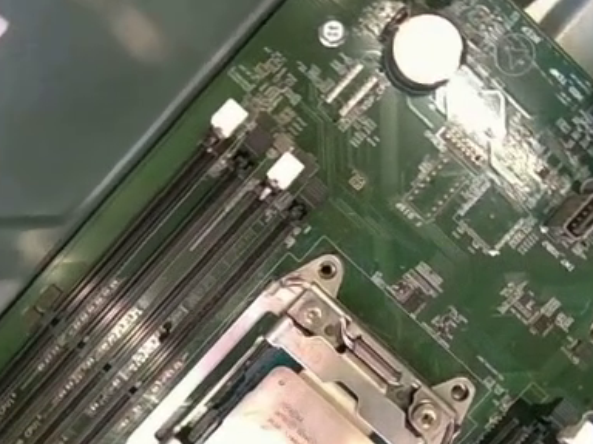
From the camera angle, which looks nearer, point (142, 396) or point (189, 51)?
point (189, 51)

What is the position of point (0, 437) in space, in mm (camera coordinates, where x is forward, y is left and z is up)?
(177, 89, -65)

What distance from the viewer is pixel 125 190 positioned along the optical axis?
181mm

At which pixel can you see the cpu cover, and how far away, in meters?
[366, 350], 0.178 meters

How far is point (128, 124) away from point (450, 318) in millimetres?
109

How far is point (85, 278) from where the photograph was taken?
0.178 metres

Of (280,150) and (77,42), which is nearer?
(77,42)

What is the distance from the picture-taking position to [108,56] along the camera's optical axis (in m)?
0.114

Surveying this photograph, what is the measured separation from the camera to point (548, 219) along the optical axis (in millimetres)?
186

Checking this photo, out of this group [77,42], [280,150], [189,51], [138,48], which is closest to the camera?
[77,42]

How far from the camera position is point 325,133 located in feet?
0.603

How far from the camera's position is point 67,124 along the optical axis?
0.399 ft

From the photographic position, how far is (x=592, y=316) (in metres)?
0.188

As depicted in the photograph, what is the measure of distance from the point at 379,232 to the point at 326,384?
48mm

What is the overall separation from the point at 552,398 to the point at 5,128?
0.169 metres

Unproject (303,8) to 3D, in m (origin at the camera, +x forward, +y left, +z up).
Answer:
(0.183, -0.002, 0.062)

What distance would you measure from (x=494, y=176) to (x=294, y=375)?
0.084m

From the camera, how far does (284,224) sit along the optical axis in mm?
179
